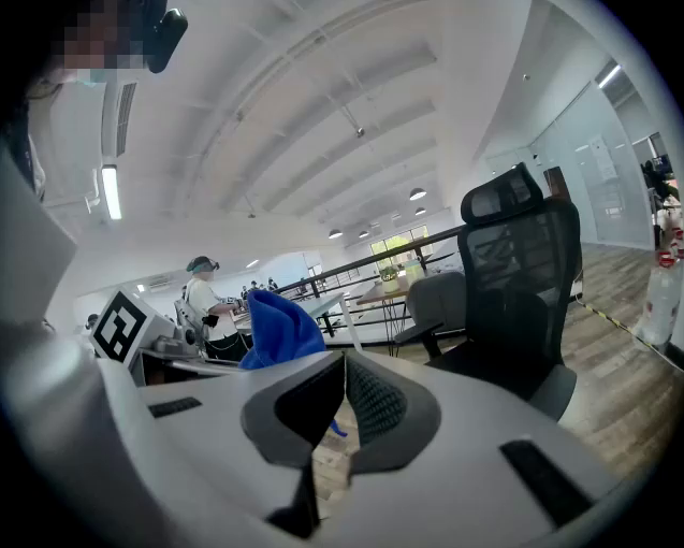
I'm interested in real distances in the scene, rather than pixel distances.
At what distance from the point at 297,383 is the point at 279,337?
7.7 centimetres

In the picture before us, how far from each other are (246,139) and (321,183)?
2586 mm

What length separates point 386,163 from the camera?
416.7cm

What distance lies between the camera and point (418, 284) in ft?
2.873

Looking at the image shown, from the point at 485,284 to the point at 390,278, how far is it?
646 millimetres

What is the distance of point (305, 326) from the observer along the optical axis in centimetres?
15.4

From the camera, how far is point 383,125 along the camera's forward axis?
2.743 meters

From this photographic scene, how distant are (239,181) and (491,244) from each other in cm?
445.6

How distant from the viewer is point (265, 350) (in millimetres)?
129

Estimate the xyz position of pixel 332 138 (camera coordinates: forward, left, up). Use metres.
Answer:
(2.892, 0.223, 2.921)

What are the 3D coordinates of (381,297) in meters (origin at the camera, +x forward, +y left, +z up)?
(1.120, -0.280, -0.163)

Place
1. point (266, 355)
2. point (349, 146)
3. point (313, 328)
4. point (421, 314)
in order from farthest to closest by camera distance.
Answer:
point (349, 146)
point (421, 314)
point (313, 328)
point (266, 355)

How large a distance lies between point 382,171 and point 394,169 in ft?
1.307

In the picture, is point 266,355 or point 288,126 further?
point 288,126

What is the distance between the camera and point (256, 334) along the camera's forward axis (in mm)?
129

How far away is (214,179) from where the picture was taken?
2.730 m

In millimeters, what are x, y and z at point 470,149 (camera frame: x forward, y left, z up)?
(2090, -2402, 2327)

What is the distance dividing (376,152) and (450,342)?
4.524 m

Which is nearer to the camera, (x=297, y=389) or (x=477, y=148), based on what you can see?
(x=297, y=389)

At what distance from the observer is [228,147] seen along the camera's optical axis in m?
2.158

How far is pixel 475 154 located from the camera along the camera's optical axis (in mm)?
2052

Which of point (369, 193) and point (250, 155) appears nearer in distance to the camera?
point (250, 155)

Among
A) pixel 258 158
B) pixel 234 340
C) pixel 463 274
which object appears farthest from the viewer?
pixel 258 158
